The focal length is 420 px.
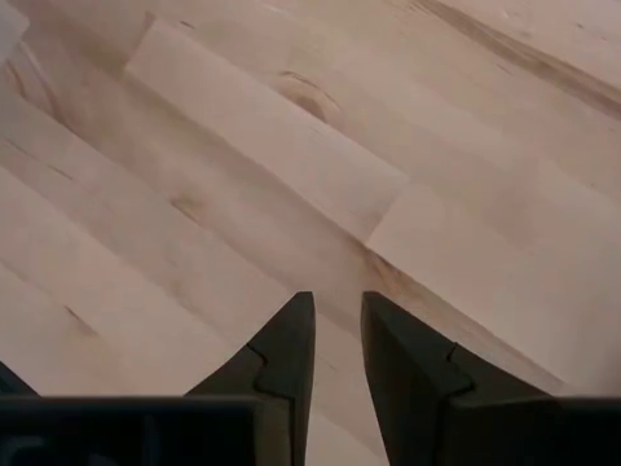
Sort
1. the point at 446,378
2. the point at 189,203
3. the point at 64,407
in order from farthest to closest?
the point at 189,203 > the point at 446,378 > the point at 64,407

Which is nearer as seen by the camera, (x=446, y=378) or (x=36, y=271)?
(x=446, y=378)

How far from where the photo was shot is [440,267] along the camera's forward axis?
0.231 meters

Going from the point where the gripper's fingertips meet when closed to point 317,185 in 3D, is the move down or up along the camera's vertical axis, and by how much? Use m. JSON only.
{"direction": "up", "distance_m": 0.046}

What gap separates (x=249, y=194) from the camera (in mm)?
250

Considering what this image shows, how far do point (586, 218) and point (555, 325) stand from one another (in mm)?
59

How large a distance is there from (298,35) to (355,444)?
239 mm

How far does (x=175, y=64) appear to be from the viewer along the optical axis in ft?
0.861

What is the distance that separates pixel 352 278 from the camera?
0.779 ft

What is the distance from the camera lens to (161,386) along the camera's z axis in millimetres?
250

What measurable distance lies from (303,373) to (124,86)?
0.833 feet

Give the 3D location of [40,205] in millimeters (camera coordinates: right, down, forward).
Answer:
(-177, -18, 270)

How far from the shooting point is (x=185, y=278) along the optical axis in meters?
0.252

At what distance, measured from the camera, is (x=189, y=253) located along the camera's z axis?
0.829 ft

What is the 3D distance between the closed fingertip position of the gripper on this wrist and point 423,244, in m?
0.136

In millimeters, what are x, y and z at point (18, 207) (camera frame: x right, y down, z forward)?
(-193, -17, 272)

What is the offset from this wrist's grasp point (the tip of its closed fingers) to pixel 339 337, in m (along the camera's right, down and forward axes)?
(0.008, 0.040, 0.127)

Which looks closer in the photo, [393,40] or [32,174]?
[393,40]

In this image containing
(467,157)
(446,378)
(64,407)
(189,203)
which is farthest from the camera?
(189,203)

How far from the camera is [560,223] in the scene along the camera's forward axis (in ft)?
0.734

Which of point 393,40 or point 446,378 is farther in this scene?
point 393,40

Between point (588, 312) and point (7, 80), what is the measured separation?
15.15 inches

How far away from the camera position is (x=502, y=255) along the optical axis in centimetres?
22.7

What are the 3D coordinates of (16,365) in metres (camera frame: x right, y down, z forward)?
(-0.190, 0.086, 0.265)

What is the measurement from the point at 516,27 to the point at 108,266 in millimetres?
278

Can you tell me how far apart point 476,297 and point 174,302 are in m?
0.174

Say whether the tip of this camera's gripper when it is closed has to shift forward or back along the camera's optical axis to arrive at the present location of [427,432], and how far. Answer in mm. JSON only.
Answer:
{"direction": "back", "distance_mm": 43}
